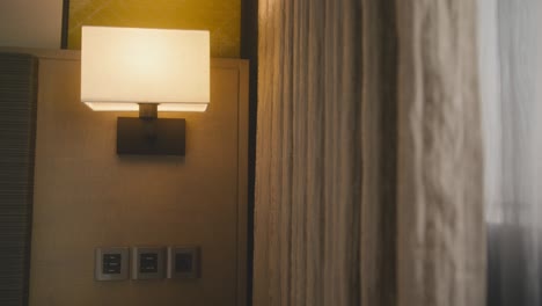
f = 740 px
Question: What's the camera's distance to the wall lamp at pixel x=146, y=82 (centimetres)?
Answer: 179.7 centimetres, roughly.

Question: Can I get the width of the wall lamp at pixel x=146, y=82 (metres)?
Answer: That'd be about 0.335 metres.

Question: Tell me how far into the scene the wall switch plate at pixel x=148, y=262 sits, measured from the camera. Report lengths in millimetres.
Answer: 1926 millimetres.

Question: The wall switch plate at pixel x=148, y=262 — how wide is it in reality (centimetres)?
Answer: 8.5 centimetres wide.

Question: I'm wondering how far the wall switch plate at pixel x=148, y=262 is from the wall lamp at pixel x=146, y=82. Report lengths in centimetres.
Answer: My estimate is 47.2 centimetres.

